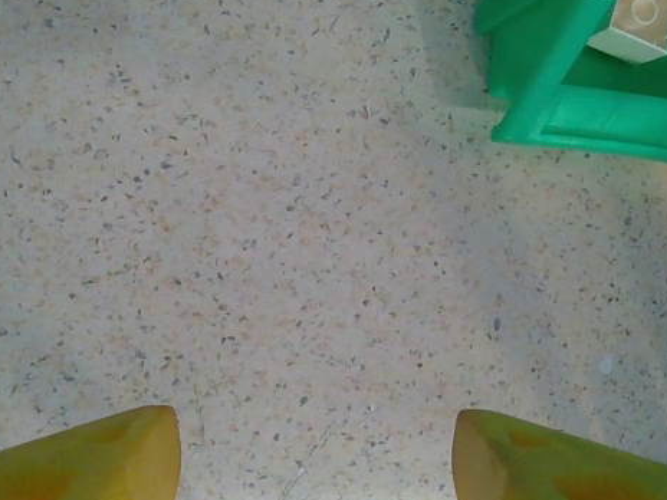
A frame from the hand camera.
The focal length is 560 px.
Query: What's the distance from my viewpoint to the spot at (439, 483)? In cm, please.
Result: 25.7 centimetres.
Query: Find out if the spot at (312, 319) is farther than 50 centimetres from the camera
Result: No.
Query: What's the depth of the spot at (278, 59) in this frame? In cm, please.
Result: 23.0 centimetres.
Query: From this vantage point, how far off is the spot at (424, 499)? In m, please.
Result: 0.256 metres.
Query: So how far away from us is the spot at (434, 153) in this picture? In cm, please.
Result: 25.0 centimetres.
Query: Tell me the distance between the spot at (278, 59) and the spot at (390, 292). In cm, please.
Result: 11.0 centimetres.
